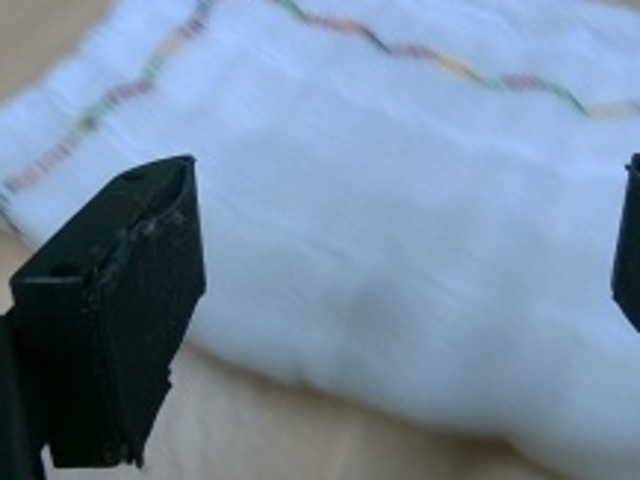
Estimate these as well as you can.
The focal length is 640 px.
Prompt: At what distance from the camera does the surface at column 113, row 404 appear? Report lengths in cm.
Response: 7.8 centimeters.

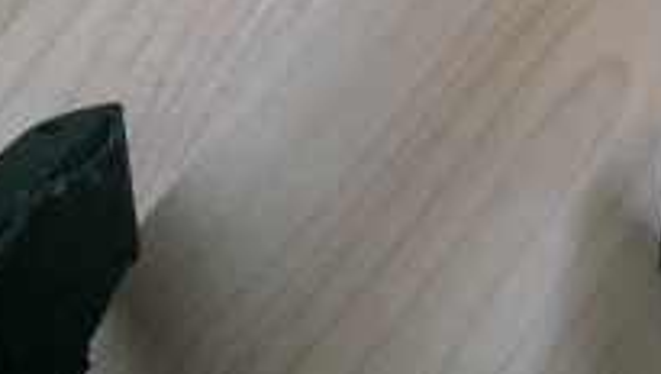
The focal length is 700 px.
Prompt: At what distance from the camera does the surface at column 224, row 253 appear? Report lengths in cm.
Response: 10.4 centimeters.

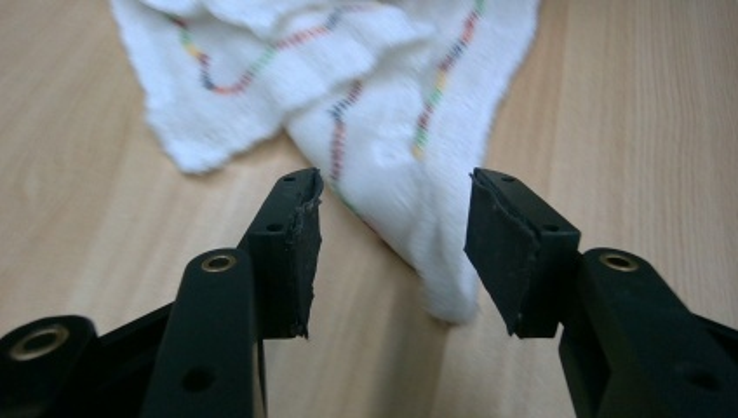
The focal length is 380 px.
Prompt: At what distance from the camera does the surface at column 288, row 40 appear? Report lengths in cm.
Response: 15.7 centimeters.

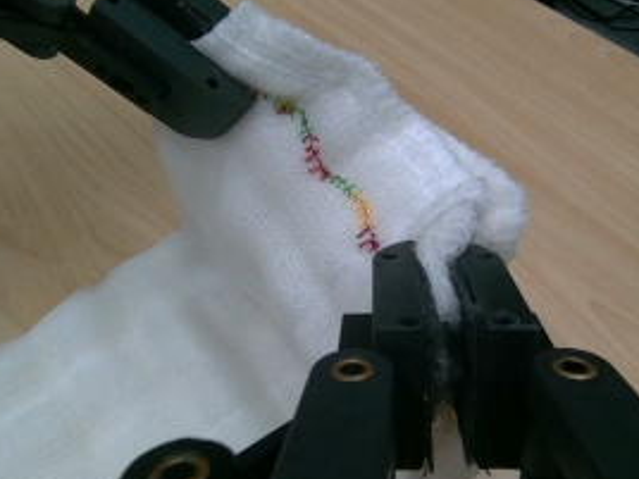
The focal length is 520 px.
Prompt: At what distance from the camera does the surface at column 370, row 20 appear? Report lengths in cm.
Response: 32.8 centimeters.

